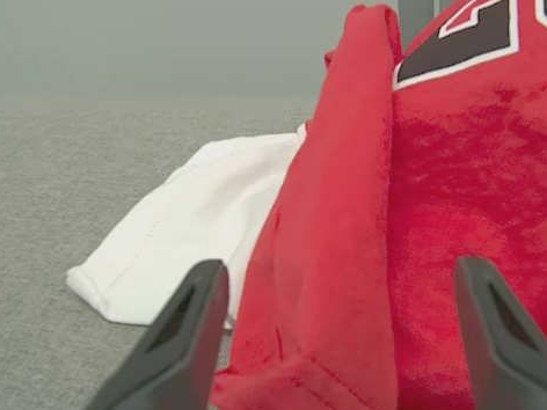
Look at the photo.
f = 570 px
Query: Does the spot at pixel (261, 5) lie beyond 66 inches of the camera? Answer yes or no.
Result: No
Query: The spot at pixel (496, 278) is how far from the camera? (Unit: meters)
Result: 0.10 meters
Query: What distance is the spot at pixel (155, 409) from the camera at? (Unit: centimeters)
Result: 8 centimeters
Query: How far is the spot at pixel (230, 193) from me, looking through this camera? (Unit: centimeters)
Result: 26 centimeters
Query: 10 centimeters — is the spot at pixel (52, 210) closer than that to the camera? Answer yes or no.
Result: No
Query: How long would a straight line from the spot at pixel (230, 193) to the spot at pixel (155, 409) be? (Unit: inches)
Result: 7 inches
